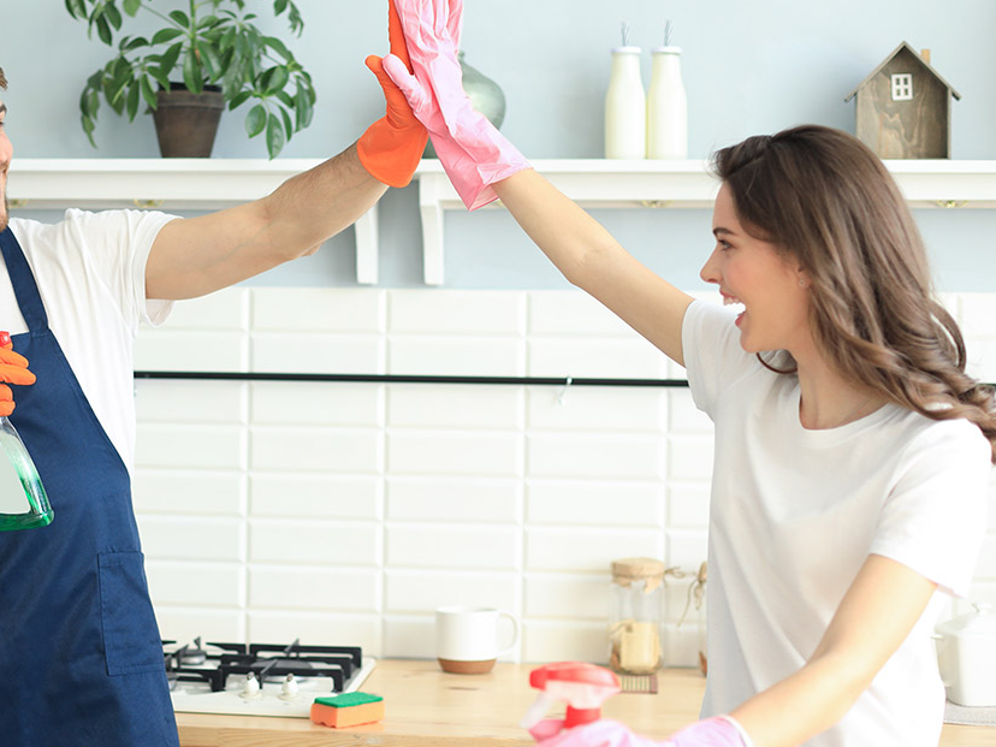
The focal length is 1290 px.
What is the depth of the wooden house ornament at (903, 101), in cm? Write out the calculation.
Edges: (868, 75), (949, 156)
Actual size ~ 20.1 cm
Size in the image = sqrt((949 - 868)**2 + (156 - 75)**2) = 115 px
Distance from the camera = focal length * actual size / size in the image = 1290 * 20.1 / 115 = 225.5 cm
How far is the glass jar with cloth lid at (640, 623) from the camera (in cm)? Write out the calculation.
Edges: (639, 557), (635, 675)
Actual size ~ 21.5 cm
Size in the image = sqrt((639 - 635)**2 + (675 - 557)**2) = 118 px
Distance from the camera = focal length * actual size / size in the image = 1290 * 21.5 / 118 = 235.0 cm
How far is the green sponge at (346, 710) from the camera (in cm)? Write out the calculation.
Edges: (309, 715), (384, 706)
Actual size ~ 11.8 cm
Size in the image = sqrt((384 - 309)**2 + (715 - 706)**2) = 76 px
Distance from the camera = focal length * actual size / size in the image = 1290 * 11.8 / 76 = 200.3 cm
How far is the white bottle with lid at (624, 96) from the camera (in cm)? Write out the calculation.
Edges: (625, 46), (624, 160)
Actual size ~ 20.6 cm
Size in the image = sqrt((625 - 624)**2 + (160 - 46)**2) = 114 px
Distance from the camera = focal length * actual size / size in the image = 1290 * 20.6 / 114 = 233.1 cm
